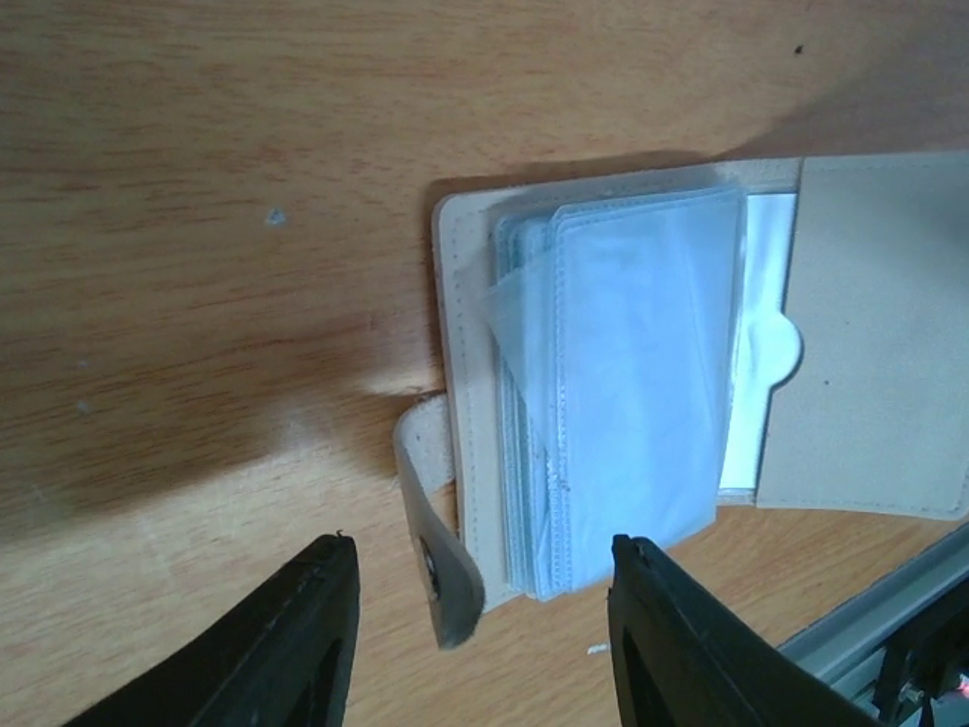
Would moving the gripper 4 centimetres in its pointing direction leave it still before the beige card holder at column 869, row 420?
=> yes
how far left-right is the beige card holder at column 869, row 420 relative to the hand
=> I'd say 10.8 centimetres right.
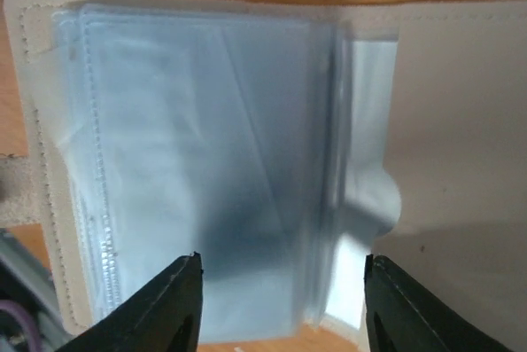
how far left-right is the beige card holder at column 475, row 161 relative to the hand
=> I'd say 4.7 centimetres right.
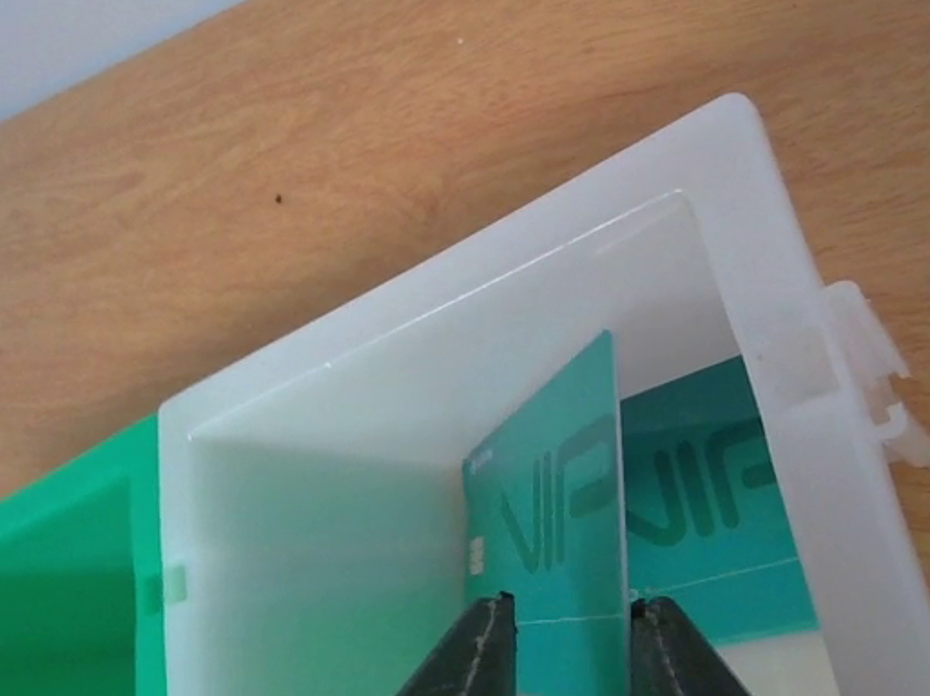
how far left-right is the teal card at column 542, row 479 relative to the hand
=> I'd say 0.5 centimetres left.
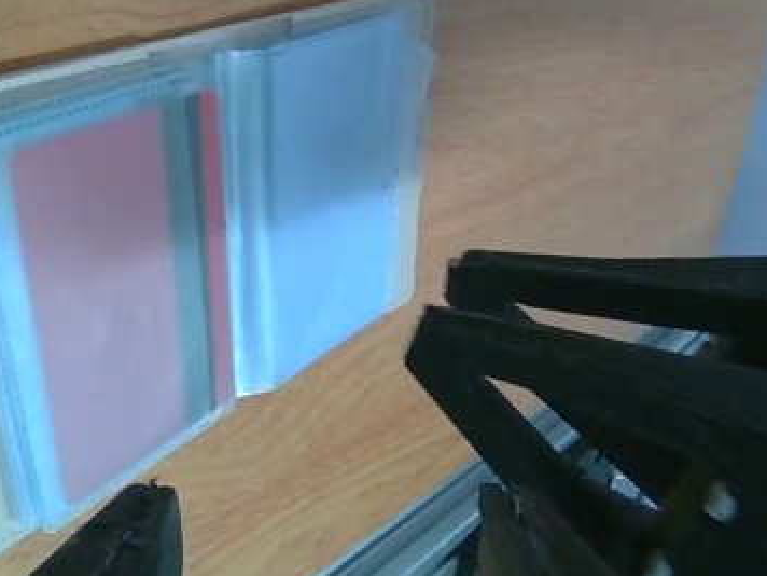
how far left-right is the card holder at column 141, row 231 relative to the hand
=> I'd say 4.2 centimetres left.
